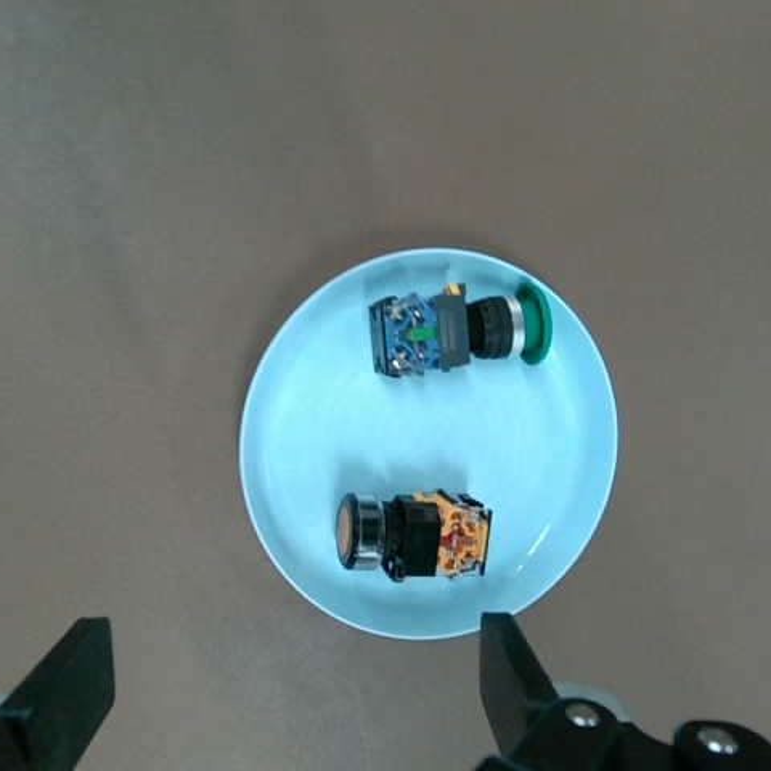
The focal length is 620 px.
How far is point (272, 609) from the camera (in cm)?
30.3
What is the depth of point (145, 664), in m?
0.29
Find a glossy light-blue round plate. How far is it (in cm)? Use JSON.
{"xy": [514, 434], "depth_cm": 31.4}
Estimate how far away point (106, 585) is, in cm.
28.8
